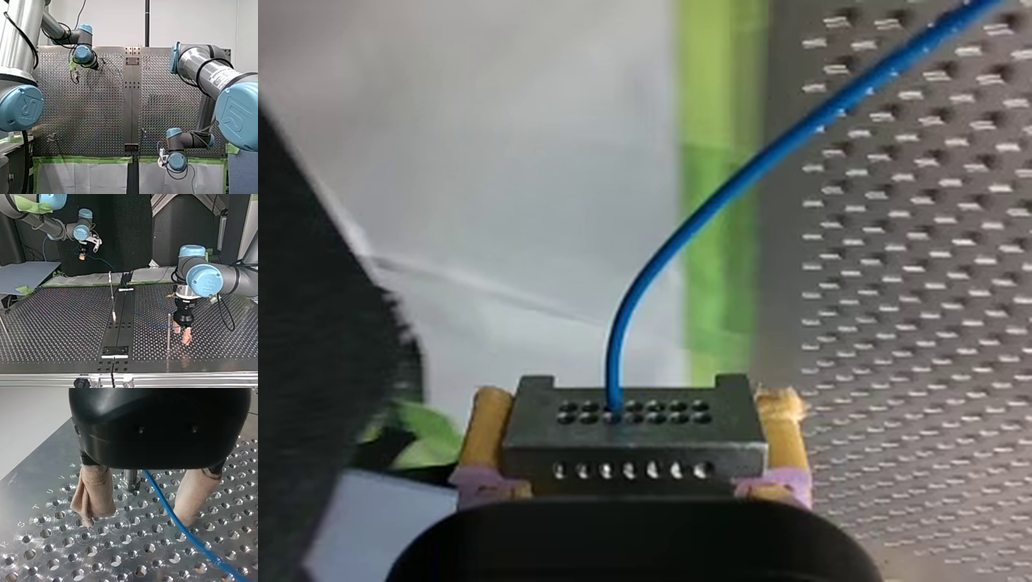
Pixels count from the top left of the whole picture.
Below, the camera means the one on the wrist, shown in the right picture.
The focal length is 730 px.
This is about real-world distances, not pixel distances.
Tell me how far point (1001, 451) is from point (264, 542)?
47.2 centimetres

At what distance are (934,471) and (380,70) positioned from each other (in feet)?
1.347

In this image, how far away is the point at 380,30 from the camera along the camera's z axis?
404mm

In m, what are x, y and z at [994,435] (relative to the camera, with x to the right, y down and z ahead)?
(0.198, 0.082, 0.417)

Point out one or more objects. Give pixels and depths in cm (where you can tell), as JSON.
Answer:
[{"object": "connector", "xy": [632, 450], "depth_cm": 11.4}, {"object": "cable", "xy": [680, 243]}]

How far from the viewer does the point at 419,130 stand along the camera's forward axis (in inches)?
17.36

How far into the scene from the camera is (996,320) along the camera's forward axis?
0.367 metres

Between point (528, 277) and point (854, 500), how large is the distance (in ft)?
0.897

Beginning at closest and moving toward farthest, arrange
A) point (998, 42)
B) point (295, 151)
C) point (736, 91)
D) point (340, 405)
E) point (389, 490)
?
point (998, 42)
point (736, 91)
point (295, 151)
point (340, 405)
point (389, 490)

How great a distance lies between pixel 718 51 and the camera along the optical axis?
1.084 ft

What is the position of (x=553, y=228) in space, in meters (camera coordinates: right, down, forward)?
(-0.056, -0.038, 0.450)

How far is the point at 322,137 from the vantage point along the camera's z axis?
1.609 feet

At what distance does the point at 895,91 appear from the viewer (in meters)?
0.312

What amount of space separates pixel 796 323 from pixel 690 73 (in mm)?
157

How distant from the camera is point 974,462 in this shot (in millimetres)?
437

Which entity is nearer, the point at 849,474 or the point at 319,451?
the point at 849,474

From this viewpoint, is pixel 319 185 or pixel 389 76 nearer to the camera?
pixel 389 76

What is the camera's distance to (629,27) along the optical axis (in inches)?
13.40
